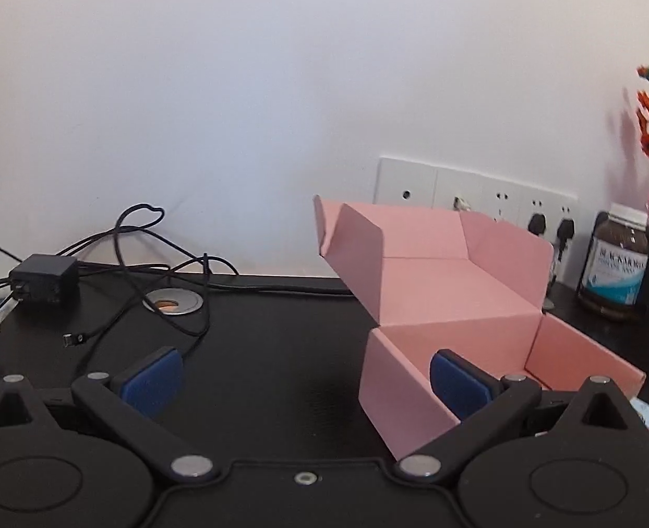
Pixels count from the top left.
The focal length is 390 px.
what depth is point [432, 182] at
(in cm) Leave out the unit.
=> 50.7
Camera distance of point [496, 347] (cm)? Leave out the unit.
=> 27.5
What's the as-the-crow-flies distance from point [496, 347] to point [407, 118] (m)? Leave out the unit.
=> 0.324
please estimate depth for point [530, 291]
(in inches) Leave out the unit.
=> 11.8
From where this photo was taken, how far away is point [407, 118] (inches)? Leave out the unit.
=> 18.8
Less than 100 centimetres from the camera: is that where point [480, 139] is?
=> yes
